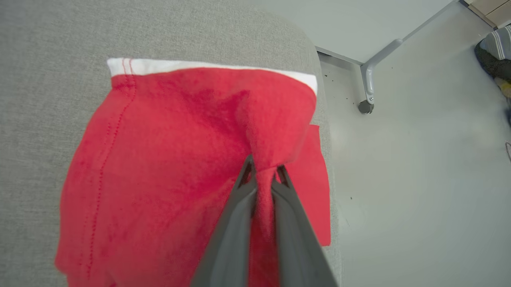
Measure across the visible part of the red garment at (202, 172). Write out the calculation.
Physical size ≈ 24.4 cm
Opposite edges: (68, 172), (326, 172)
Size in the image = 326 − 68 = 258 px
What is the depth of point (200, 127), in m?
0.164
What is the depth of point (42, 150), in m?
0.146
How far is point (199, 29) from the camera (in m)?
0.241
